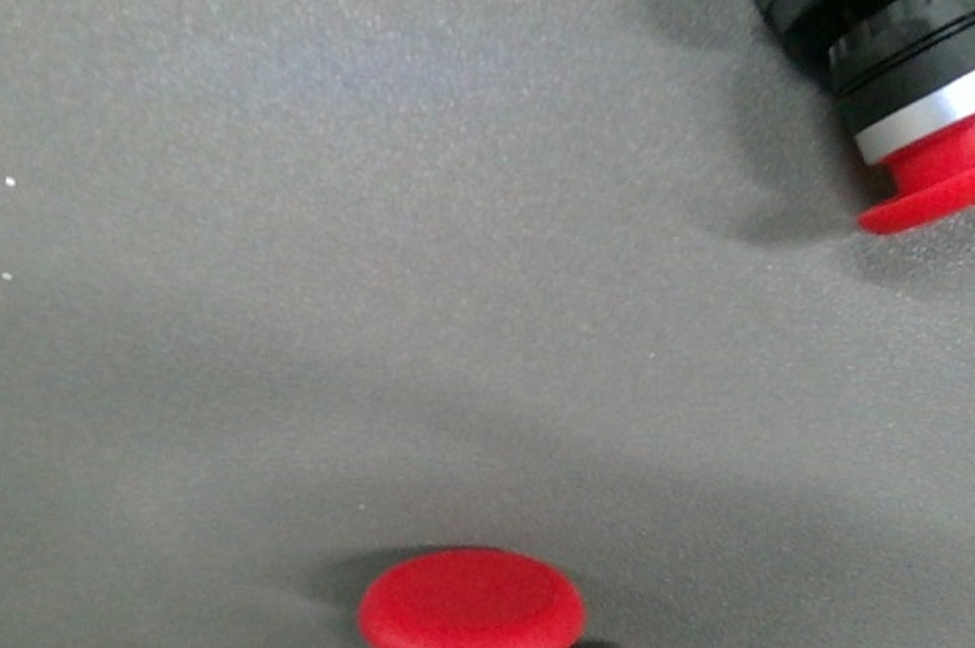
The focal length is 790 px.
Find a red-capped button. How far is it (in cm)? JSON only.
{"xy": [467, 636], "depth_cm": 12.5}
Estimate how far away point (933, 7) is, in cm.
11.0
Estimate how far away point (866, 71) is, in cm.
11.8
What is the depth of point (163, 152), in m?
0.14
